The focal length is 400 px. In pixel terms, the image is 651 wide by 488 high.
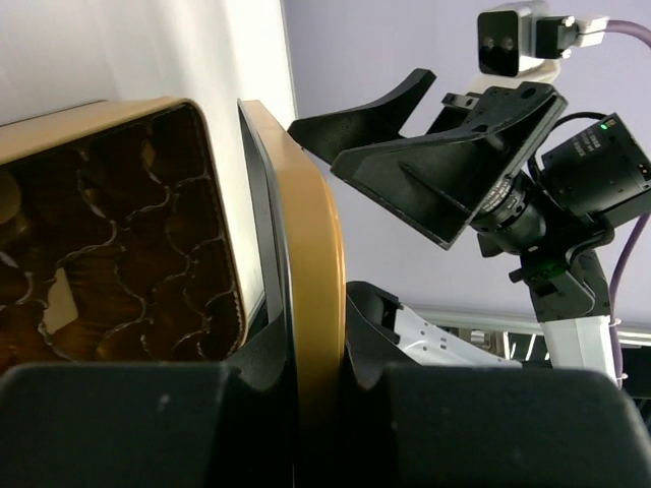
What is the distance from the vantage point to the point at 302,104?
657 mm

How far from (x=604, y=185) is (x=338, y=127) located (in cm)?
18.6

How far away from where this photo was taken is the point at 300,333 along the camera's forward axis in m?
0.077

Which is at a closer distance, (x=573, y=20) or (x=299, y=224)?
(x=299, y=224)

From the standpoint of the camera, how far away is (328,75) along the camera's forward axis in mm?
625

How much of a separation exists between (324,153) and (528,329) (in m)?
0.664

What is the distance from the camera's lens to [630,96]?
1.780ft

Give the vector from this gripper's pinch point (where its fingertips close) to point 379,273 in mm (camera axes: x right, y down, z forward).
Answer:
(113, 39, 673)

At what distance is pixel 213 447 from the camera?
3.1cm

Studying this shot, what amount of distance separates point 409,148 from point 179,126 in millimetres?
133

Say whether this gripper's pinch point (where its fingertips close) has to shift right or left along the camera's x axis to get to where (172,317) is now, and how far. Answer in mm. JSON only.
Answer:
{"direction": "left", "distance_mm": 91}

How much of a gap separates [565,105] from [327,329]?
201 millimetres

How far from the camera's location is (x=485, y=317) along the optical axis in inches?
31.28

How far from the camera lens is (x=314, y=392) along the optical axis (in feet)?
0.258

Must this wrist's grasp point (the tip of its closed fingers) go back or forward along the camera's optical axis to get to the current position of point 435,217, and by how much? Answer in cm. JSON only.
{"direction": "forward", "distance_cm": 7.8}

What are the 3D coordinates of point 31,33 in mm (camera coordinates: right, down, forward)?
(-139, -101, 187)

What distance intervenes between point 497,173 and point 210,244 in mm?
183

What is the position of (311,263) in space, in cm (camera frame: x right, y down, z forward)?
(-0.3, 0.3, 7.7)

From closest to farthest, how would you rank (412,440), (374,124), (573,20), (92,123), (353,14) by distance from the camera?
(412,440) → (92,123) → (573,20) → (374,124) → (353,14)

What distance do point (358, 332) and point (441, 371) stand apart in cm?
6.4

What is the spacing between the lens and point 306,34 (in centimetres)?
59.8

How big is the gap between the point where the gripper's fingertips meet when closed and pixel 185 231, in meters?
0.138

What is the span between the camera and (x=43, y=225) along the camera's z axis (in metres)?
0.180

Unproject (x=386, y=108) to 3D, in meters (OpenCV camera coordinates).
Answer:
(0.044, -0.103, 0.298)

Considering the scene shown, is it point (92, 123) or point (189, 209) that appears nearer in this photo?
point (92, 123)

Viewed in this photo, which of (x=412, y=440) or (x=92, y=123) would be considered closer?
(x=412, y=440)

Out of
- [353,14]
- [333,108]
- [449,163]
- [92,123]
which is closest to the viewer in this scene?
[92,123]
